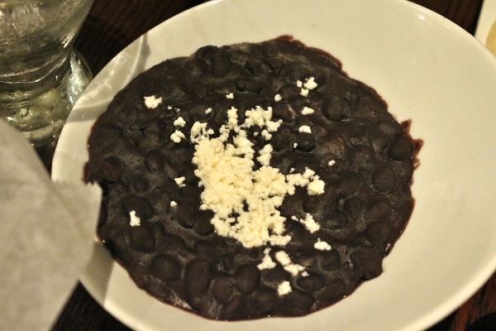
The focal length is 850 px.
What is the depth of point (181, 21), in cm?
34.9
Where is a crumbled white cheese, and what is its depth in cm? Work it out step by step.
Location: (245, 180)
Edges: (227, 111), (290, 271)
Apparent size = √((290 - 227)² + (271 - 111)²) = 172 px
Real size ≈ 6.1 cm
Distance = focal length × real size / apparent size = 850 × 6.1 / 172 = 30.1 cm
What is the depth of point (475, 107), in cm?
32.0
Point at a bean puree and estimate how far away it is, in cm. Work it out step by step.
Location: (253, 143)
Edges: (84, 175), (409, 183)
Apparent size = √((409 - 84)² + (183 - 175)²) = 325 px
Real size ≈ 11.7 cm
Distance = focal length × real size / apparent size = 850 × 11.7 / 325 = 30.6 cm
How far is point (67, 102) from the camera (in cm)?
35.5
